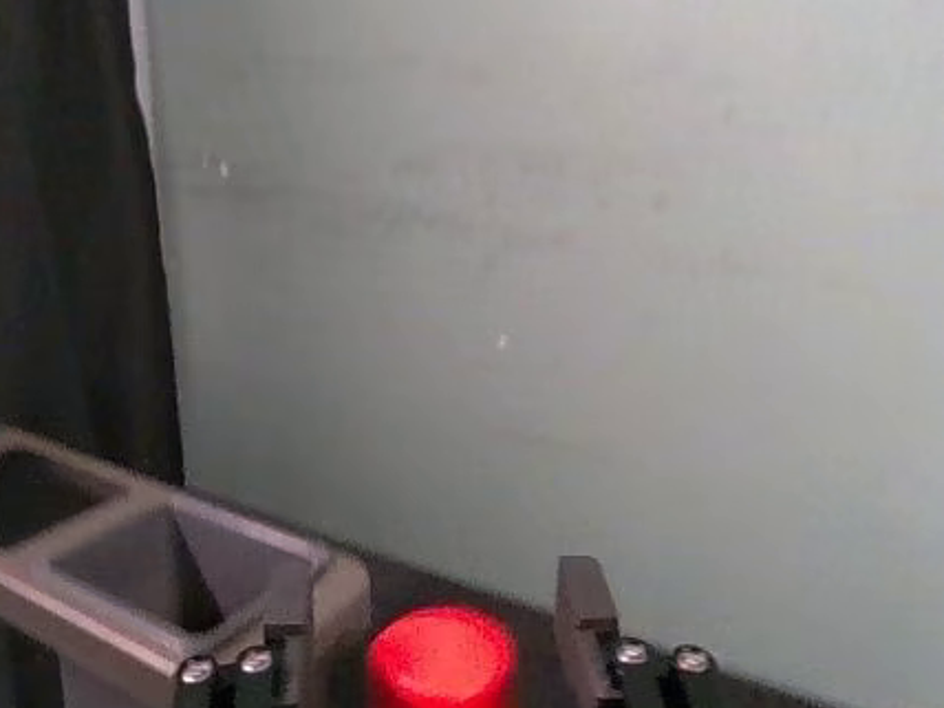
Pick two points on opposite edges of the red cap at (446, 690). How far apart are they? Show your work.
Real size ~ 3.1 cm
Opposite edges: (367, 690), (517, 690)
Size in pixels = 517 - 367 = 150 px
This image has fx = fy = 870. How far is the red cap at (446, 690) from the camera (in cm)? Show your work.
Distance from the camera = focal length * real size / size in pixels = 870 * 3.1 / 150 = 18.0 cm
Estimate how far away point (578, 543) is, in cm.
80.1
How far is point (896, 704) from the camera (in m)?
0.68
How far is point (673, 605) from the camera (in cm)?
76.3
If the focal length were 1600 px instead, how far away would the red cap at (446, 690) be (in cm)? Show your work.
Distance from the camera = focal length * real size / size in pixels = 1600 * 3.1 / 150 = 33.1 cm
